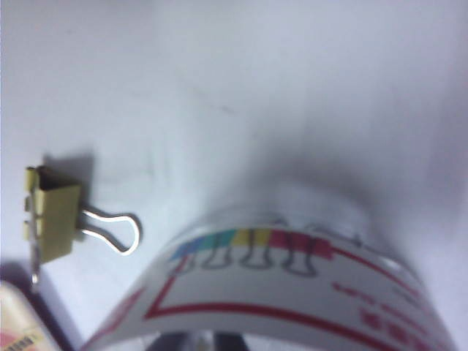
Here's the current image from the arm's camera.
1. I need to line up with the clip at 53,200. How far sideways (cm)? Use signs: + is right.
-4
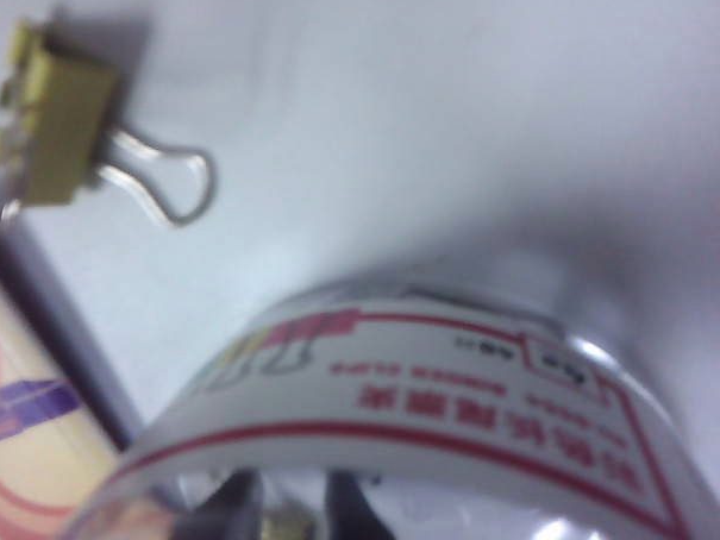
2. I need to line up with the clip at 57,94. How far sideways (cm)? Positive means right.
-3
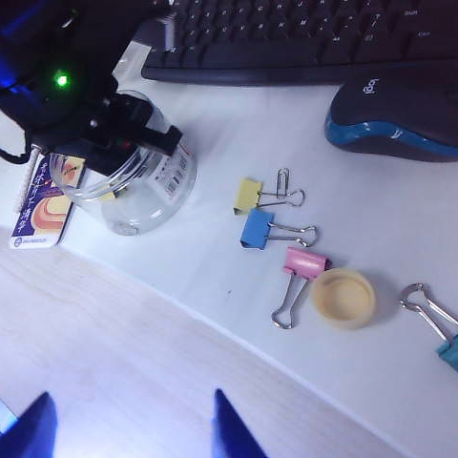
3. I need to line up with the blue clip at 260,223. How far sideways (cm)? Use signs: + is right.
6
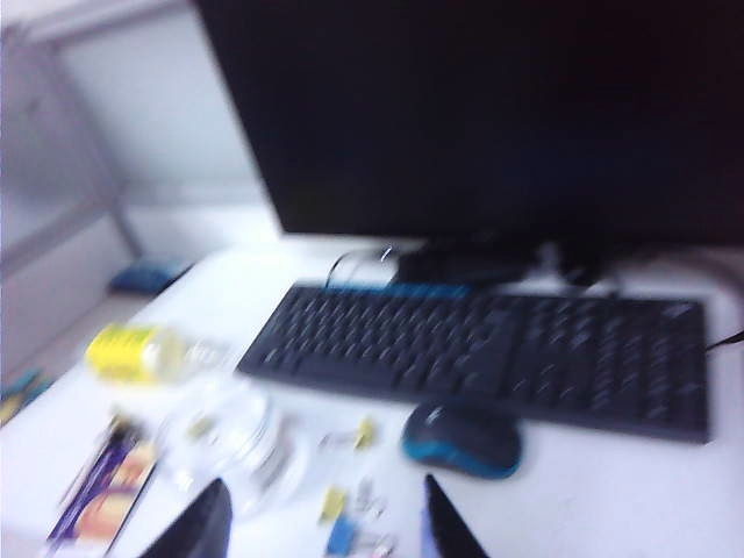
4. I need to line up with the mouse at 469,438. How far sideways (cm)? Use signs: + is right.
7
